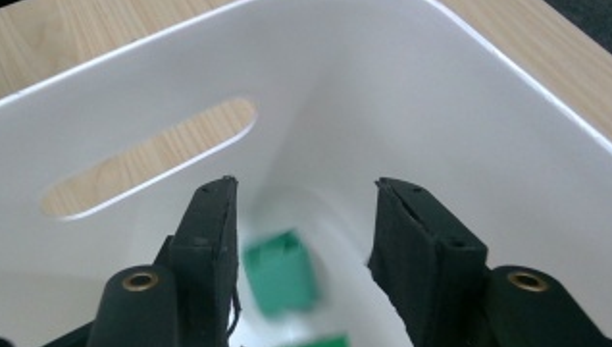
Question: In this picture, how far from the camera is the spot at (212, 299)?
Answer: 2.8 inches.

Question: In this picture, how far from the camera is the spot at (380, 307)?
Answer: 8.7 inches.

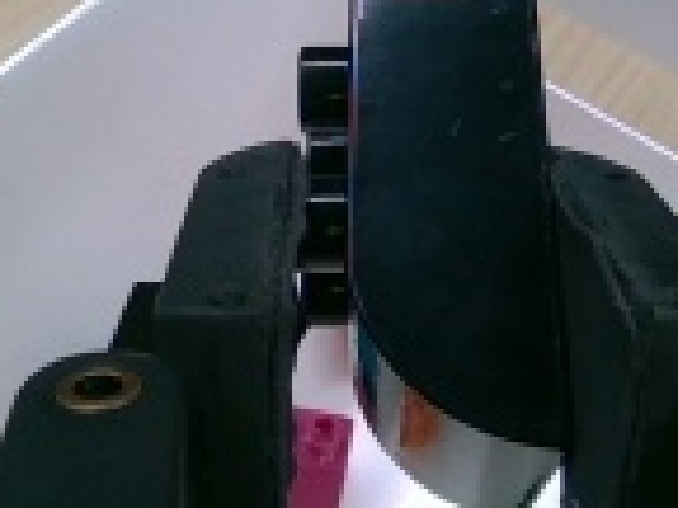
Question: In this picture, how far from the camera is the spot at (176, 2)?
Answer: 8.7 inches.

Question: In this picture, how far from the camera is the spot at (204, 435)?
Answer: 3.1 inches.

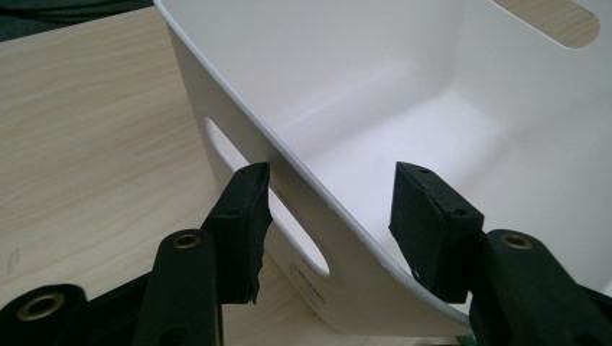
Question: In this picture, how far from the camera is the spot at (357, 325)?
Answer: 5.5 inches.

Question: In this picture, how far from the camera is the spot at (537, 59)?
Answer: 9.4 inches.

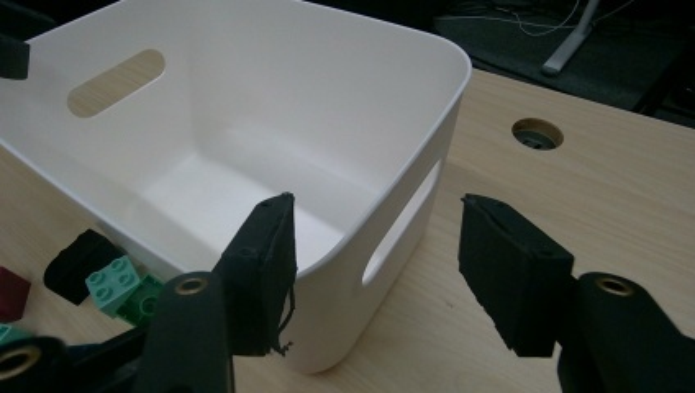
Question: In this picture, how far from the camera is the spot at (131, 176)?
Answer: 12.4 inches.

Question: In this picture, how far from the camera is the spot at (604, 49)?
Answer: 61.5 inches.

